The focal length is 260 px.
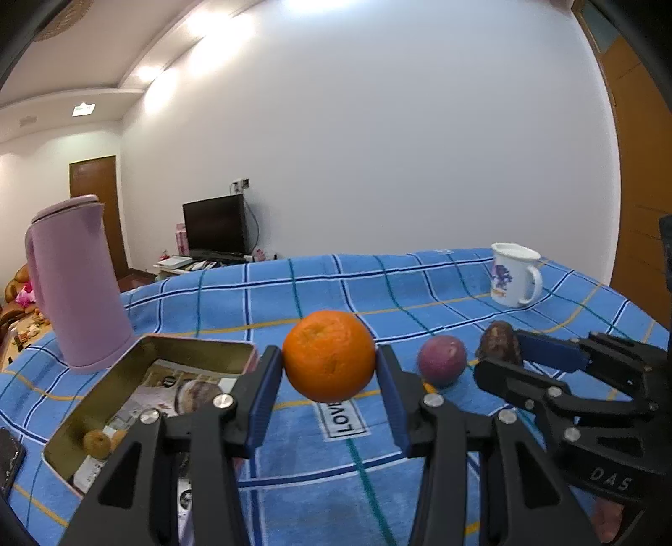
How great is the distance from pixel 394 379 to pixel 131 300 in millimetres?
472

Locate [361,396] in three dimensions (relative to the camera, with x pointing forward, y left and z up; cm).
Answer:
(22.3, -3.0, -10.1)

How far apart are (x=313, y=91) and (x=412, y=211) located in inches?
38.73

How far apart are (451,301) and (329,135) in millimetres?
1336

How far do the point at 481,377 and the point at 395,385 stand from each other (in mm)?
60

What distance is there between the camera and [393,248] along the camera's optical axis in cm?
141.0

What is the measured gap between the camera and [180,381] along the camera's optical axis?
232 millimetres

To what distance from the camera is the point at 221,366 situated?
0.247 metres

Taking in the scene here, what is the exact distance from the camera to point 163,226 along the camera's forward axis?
2.416 meters

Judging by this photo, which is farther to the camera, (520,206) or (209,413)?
(520,206)

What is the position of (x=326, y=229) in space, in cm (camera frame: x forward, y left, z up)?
(156.4, 1.7, 35.5)

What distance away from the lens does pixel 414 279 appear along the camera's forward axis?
0.432 metres

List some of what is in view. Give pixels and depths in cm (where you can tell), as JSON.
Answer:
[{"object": "checked tabletop", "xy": [294, 290], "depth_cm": 40.1}, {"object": "pink jug", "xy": [75, 286]}, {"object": "open tin", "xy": [101, 403]}, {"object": "small yellowish fruit", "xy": [97, 443]}, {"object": "orange", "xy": [328, 355], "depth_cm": 10.7}]

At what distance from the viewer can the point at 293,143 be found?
145.7 centimetres

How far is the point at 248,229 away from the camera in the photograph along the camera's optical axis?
1823mm

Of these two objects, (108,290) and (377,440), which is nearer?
(377,440)

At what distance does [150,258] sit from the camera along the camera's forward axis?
110.19 inches
